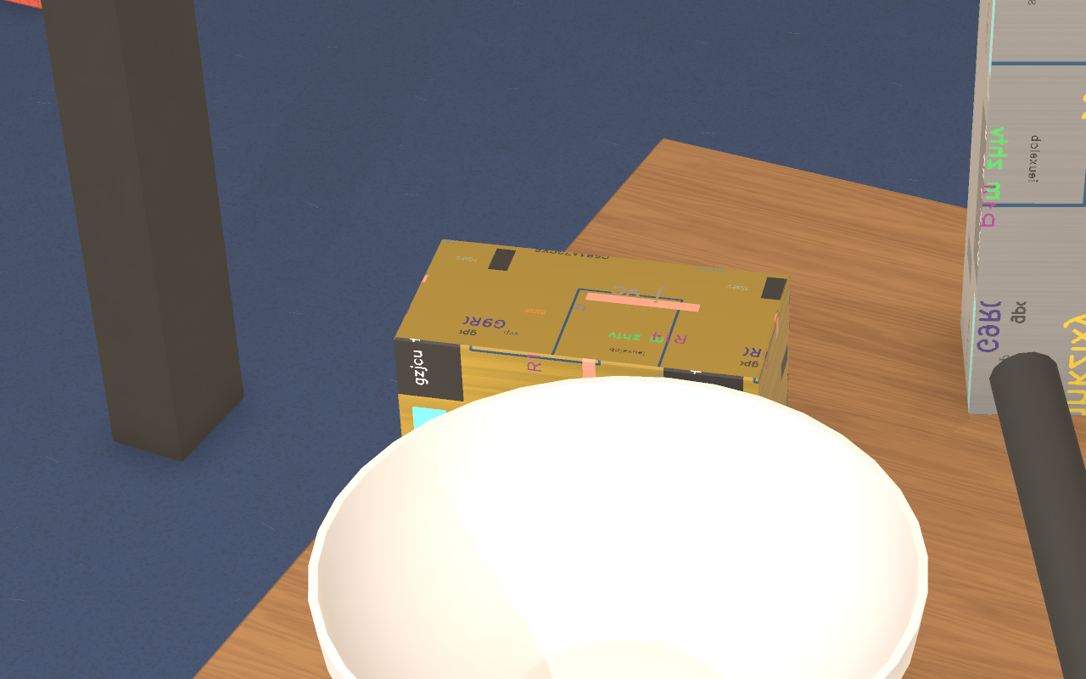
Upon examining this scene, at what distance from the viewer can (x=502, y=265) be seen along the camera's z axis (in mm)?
1015

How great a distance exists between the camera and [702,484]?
960 millimetres

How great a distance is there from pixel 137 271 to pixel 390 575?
136.5cm

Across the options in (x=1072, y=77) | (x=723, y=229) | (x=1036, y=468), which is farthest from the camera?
(x=723, y=229)

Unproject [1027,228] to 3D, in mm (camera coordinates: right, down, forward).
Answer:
(174, -40, 998)

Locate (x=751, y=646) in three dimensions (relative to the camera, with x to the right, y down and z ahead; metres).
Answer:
(0.070, 0.104, 0.938)

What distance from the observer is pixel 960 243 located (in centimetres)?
114.3

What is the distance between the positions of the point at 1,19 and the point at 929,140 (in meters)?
1.02

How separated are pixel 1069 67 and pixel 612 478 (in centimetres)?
21.2

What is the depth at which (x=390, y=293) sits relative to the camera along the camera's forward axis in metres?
2.56

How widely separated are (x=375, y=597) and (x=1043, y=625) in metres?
0.23

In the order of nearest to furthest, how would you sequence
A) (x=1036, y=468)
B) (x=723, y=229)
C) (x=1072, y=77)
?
(x=1036, y=468) → (x=1072, y=77) → (x=723, y=229)

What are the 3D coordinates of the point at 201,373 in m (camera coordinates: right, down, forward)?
(-0.290, 0.029, 2.358)

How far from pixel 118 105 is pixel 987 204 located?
127.6cm

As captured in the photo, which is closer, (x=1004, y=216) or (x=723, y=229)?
(x=1004, y=216)

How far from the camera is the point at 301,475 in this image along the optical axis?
235.0 centimetres

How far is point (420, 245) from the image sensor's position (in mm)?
2625

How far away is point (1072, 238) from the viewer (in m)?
1.00

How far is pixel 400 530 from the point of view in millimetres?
935

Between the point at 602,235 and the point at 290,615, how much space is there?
0.848 feet

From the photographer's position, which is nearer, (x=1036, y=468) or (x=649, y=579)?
(x=1036, y=468)

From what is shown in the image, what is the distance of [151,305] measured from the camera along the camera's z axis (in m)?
2.27
